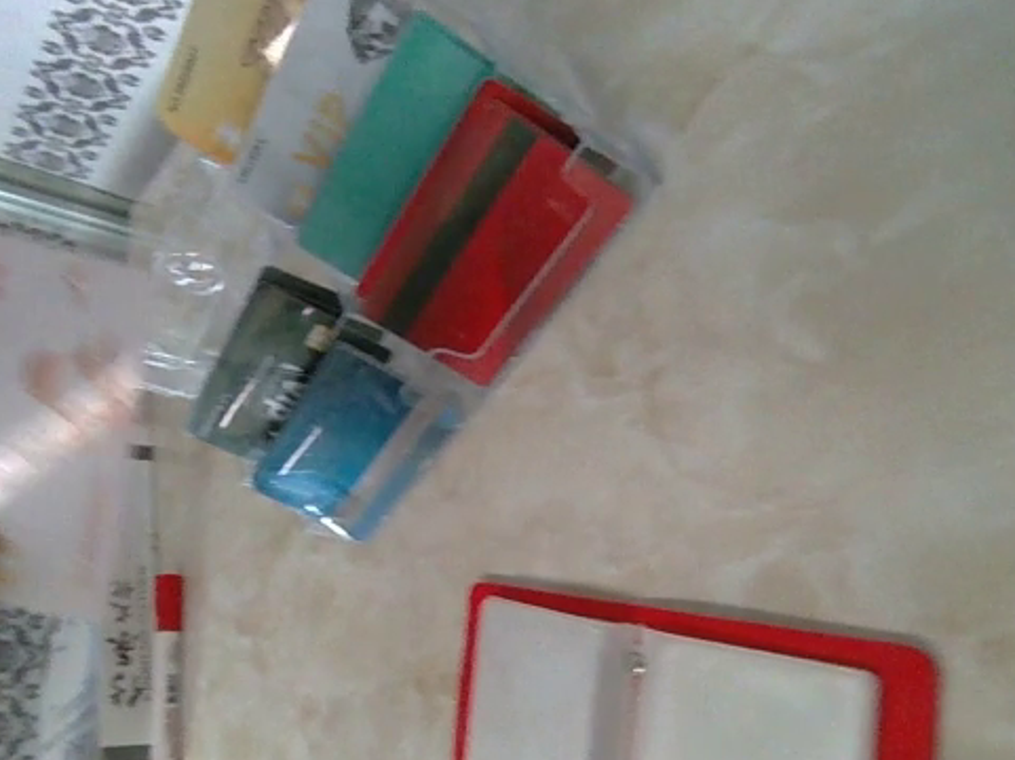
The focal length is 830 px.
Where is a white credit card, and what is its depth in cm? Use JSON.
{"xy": [340, 45], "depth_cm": 25.9}
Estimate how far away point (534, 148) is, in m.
0.250
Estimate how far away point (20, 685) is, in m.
0.705
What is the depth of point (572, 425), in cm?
27.5
